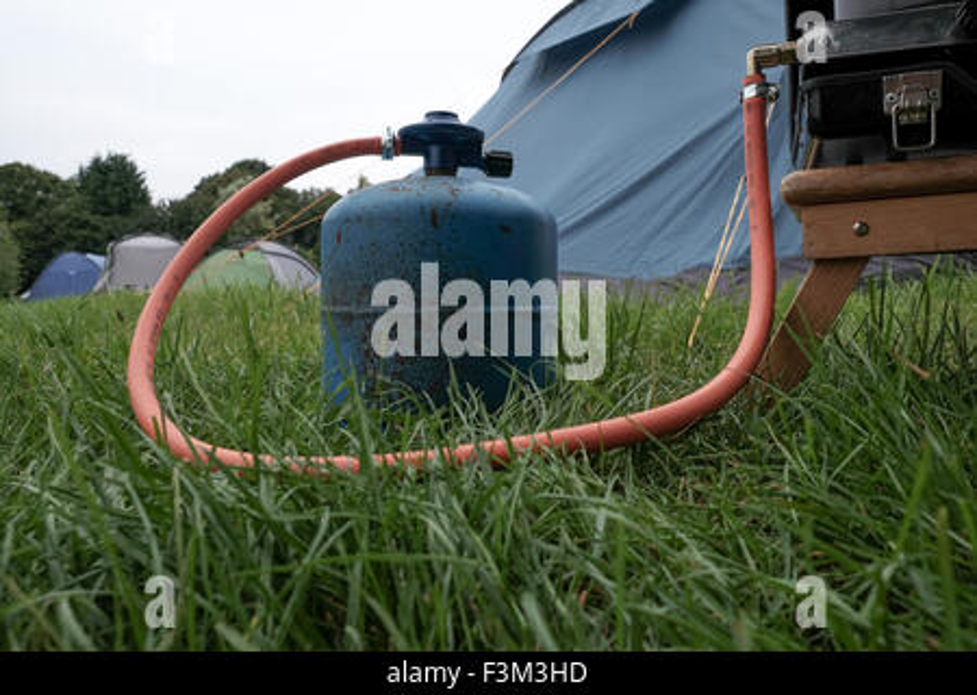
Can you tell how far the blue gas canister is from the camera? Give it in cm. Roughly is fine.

83

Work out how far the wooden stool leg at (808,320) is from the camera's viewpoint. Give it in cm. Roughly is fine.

78

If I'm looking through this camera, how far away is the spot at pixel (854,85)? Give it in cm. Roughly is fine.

69

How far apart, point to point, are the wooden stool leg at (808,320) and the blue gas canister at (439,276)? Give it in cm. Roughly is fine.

32

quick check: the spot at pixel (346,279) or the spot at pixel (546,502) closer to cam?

spot at pixel (546,502)

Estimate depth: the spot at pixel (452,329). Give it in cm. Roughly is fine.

83

